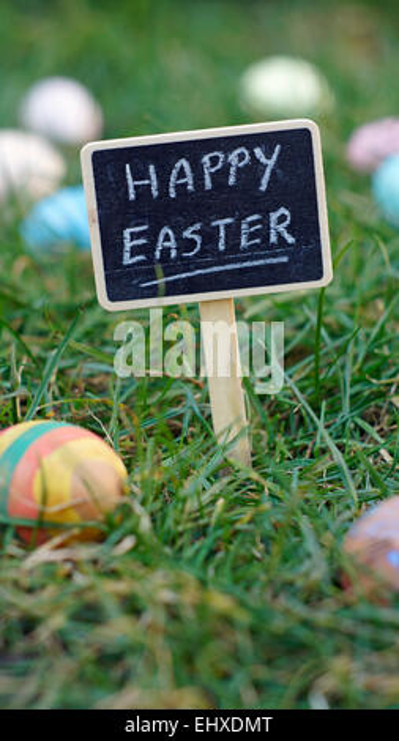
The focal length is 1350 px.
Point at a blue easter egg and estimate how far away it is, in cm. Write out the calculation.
Pixel: (57, 221)
Opposite edges: (26, 242), (84, 204)
Size in the image = √((84 − 26)² + (242 − 204)²) = 69 px
True size ≈ 3.5 cm
Distance = focal length × true size / size in the image = 1350 × 3.5 / 69 = 68.5 cm
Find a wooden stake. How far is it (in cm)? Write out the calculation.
Pixel: (229, 380)
Opposite edges: (213, 301), (238, 461)
Size in the image = √((238 − 213)² + (461 − 301)²) = 162 px
True size ≈ 5.8 cm
Distance = focal length × true size / size in the image = 1350 × 5.8 / 162 = 48.3 cm
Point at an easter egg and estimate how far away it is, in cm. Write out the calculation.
Pixel: (284, 89)
Opposite edges: (240, 84), (331, 93)
Size in the image = √((331 − 240)² + (93 − 84)²) = 91 px
True size ≈ 5.7 cm
Distance = focal length × true size / size in the image = 1350 × 5.7 / 91 = 84.6 cm
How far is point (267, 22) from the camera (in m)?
1.05
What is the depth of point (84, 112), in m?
0.85
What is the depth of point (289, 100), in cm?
82.4
